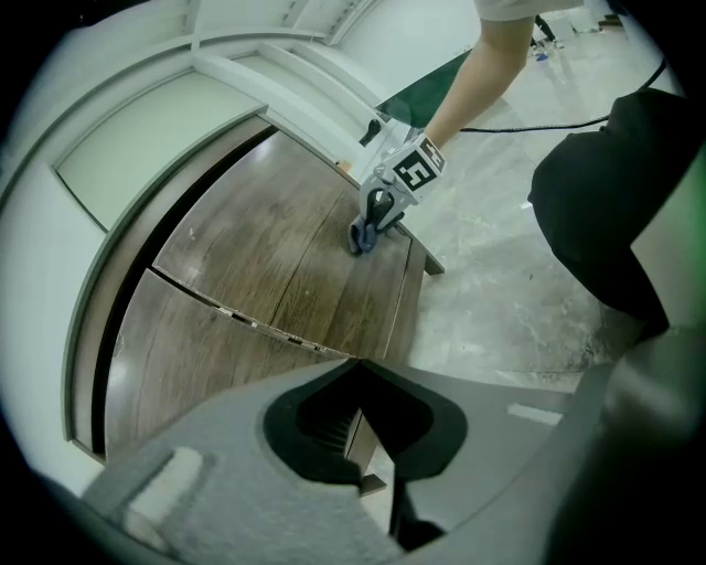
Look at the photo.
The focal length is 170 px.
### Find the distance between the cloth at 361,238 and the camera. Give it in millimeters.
346 millimeters, roughly.

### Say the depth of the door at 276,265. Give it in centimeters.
It's roughly 26.0 centimeters from the lens.

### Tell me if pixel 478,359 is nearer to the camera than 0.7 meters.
Yes.

